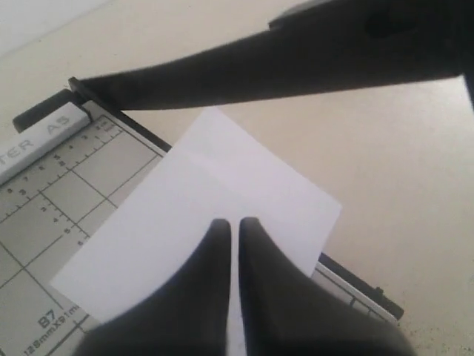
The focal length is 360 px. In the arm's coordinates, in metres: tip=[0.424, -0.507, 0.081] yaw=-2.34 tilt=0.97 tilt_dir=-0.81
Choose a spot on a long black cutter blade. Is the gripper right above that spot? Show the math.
Long black cutter blade: pixel (295, 67)
Spot straight below the gripper: (228, 326)
Error right in the image ≈ 0.017 m
Error up in the image ≈ 0.054 m
Image right, in the arm's axes = (cos(yaw), sin(yaw)) = (cos(-2.34), sin(-2.34)) = (-0.696, -0.718)
Image up, in the arm's axes = (-sin(yaw), cos(yaw)) = (0.718, -0.696)
Move = error right × image right + error up × image up = 0.017 × (-0.696, -0.718) + 0.054 × (0.718, -0.696) = (0.027, -0.050) m
Target = tip + move = (0.424, -0.507) + (0.027, -0.050) = (0.451, -0.557) m
Distance to move = √(0.027² + (-0.050)²) = 0.057 m
Lined up (within 0.02 m)? 0.057 ≥ 0.02, so no
